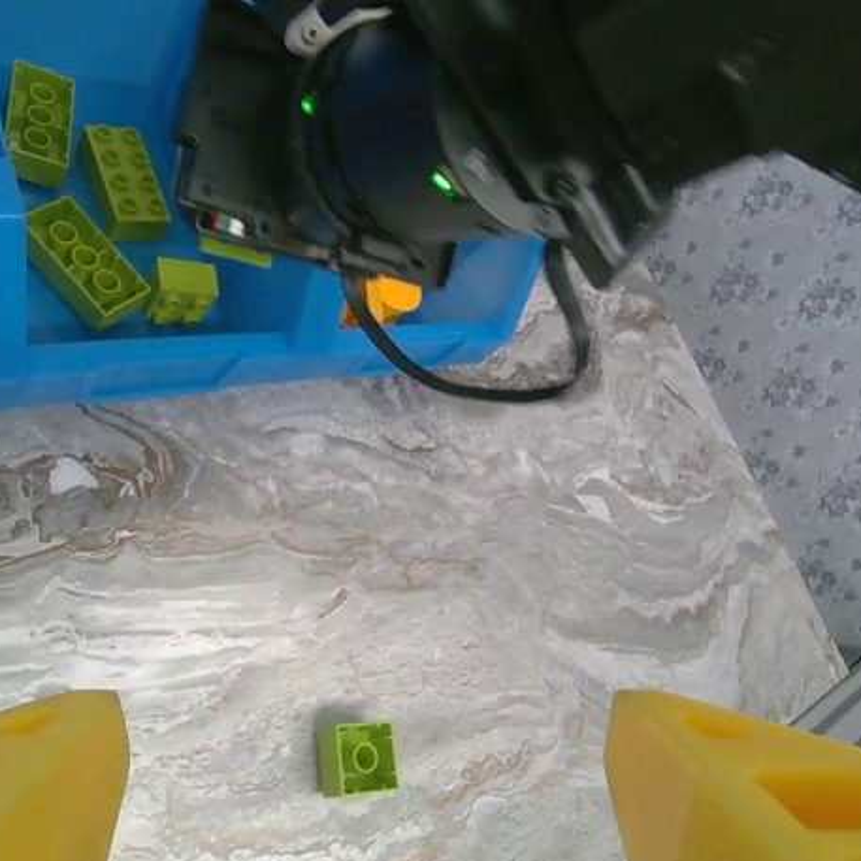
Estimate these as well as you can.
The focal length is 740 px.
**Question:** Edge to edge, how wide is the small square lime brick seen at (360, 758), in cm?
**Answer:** Approx. 3.7 centimetres.

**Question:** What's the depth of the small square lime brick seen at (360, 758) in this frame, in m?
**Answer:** Approx. 0.353 metres.

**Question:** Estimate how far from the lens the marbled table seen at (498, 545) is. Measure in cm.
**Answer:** Approx. 47.2 centimetres.

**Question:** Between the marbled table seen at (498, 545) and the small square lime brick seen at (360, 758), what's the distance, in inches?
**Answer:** Approx. 6.8 inches.

